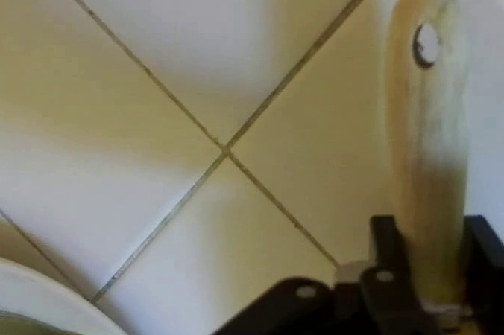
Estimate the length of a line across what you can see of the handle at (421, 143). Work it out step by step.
Actual size ≈ 2.1 cm
Edge pixels: (387, 144), (467, 143)
Apparent size = √((467 - 387)² + (144 - 143)²) = 80 px
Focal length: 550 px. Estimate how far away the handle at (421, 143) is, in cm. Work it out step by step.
Distance from the camera = focal length · actual size / apparent size = 550 · 2.1 / 80 = 14.4 cm
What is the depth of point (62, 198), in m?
0.24
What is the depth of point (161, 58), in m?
0.20
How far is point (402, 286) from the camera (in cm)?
12.3
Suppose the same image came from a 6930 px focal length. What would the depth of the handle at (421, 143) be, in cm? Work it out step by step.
Distance from the camera = focal length · actual size / apparent size = 6930 · 2.1 / 80 = 181.9 cm
